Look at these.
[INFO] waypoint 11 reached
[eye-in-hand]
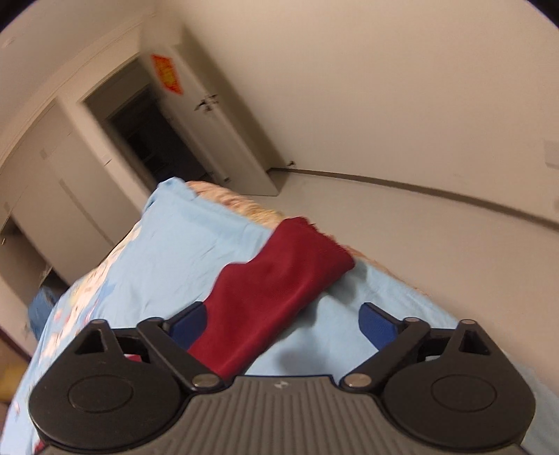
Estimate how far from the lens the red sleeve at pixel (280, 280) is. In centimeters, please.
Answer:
20 centimeters.
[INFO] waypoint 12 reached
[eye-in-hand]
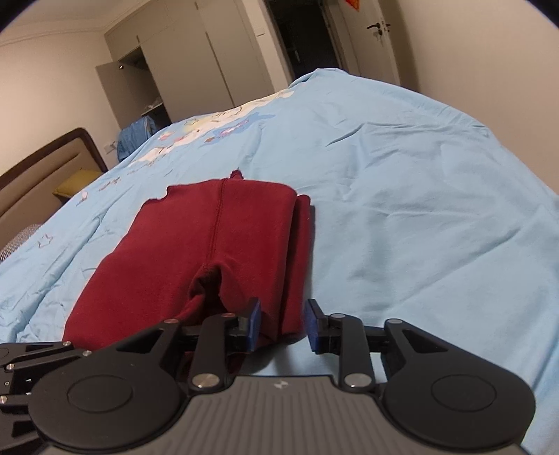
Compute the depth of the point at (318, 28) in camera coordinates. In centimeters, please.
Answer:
311 centimeters.
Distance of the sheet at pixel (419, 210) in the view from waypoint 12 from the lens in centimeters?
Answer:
22 centimeters.
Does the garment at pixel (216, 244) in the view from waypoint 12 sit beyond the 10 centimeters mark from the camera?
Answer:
Yes.
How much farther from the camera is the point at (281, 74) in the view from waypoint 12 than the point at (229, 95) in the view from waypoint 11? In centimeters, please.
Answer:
34 centimeters.
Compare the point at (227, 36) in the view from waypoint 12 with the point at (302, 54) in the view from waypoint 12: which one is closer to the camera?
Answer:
The point at (227, 36) in the view from waypoint 12.
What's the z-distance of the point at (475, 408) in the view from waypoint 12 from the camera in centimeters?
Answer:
4 centimeters.
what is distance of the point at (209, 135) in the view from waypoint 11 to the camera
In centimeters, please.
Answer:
232 centimeters.
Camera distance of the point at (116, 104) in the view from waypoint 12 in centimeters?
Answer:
237 centimeters.
